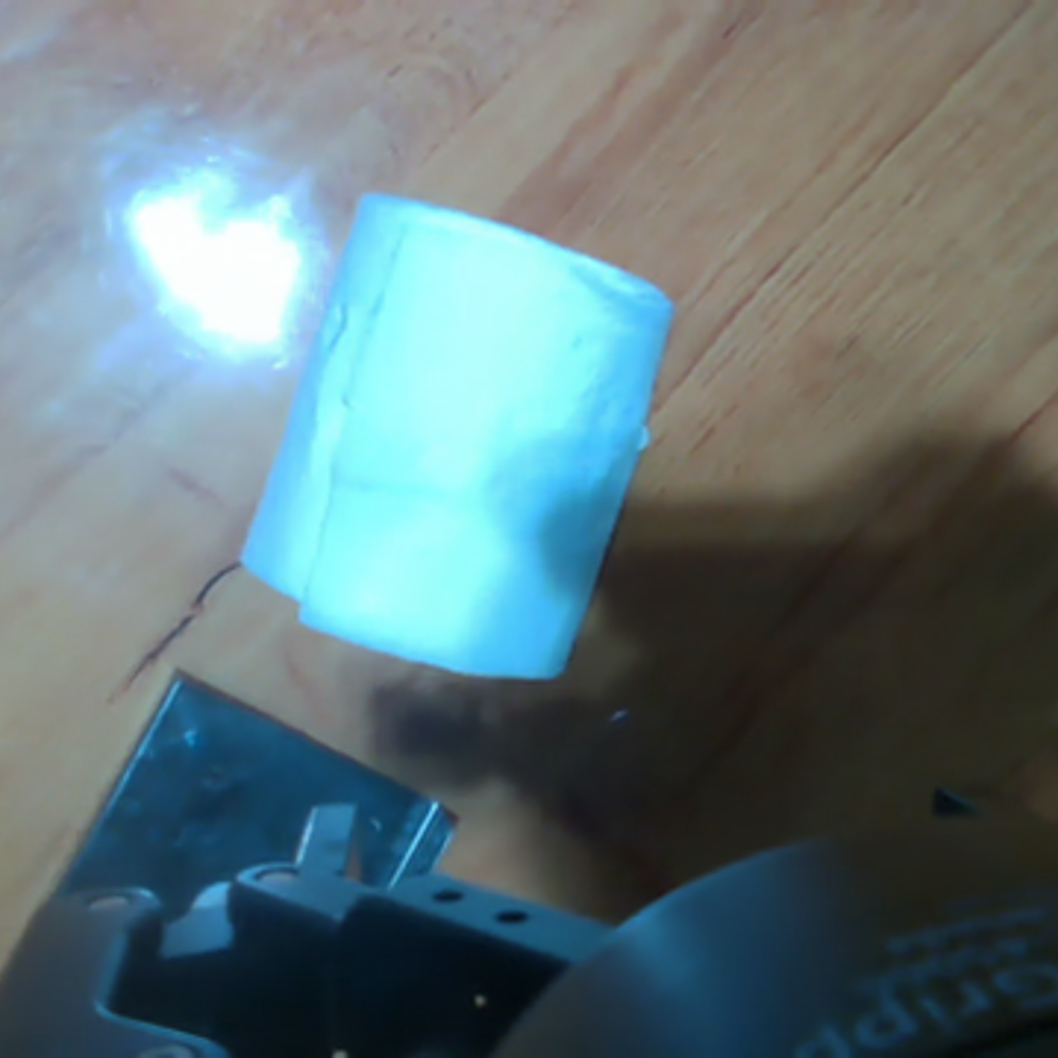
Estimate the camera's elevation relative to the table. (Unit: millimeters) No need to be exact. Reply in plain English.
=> It's 419mm up.
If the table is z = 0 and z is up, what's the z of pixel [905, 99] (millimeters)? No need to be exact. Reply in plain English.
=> Its height is 0mm.
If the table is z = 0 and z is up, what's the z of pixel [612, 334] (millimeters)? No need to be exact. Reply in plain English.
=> It's 86mm up.
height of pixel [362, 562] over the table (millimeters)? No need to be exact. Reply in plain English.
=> It's 92mm up.
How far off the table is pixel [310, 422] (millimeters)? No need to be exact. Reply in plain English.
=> Its height is 75mm.
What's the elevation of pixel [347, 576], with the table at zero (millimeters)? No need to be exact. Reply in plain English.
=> It's 91mm up.
